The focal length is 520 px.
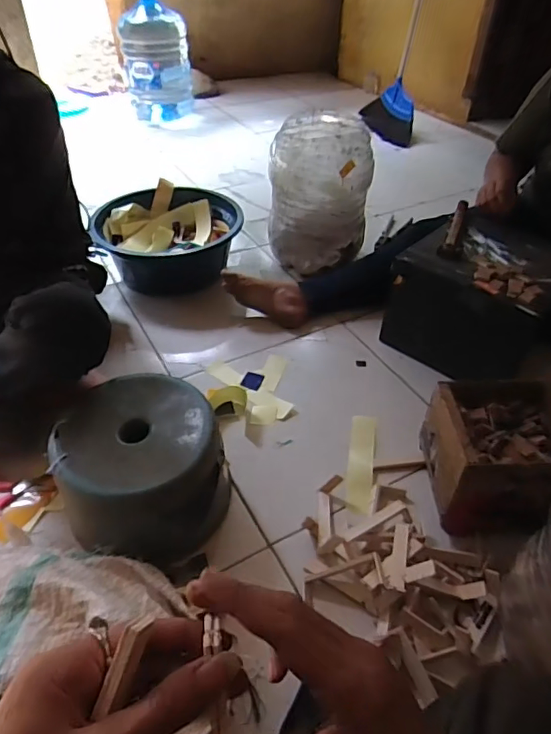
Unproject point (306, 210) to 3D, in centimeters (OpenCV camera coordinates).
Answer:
(7.1, -36.1, 120.1)

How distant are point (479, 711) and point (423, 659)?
137 millimetres

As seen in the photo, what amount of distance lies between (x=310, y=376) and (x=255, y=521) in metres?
0.318

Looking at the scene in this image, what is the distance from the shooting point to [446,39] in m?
1.828

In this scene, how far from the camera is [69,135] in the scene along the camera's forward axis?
1.938 metres

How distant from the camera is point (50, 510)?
82.2 centimetres

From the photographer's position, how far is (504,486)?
27.94 inches

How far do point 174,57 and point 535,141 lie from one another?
1373 millimetres

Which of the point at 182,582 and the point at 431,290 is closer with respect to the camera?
the point at 182,582

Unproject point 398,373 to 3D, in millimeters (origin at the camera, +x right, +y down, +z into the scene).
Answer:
(237, 13, 1002)

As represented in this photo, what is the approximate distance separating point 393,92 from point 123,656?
6.826 ft

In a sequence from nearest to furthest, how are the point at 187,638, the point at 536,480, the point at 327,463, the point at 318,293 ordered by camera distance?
the point at 187,638
the point at 536,480
the point at 327,463
the point at 318,293

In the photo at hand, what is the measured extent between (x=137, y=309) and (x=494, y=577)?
2.896 ft

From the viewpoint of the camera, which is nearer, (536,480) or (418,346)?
(536,480)

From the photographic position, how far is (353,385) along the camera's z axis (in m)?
1.025

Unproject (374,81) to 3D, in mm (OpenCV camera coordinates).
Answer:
(410, -1189, 2165)

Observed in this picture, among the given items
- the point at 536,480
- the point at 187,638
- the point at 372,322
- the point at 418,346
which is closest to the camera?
the point at 187,638

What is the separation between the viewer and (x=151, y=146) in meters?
1.885

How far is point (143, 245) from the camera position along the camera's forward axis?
127.9 centimetres

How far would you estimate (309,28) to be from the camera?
2.298m

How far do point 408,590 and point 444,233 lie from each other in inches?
25.97

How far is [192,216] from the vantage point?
4.298 ft

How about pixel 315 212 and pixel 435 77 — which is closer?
pixel 315 212
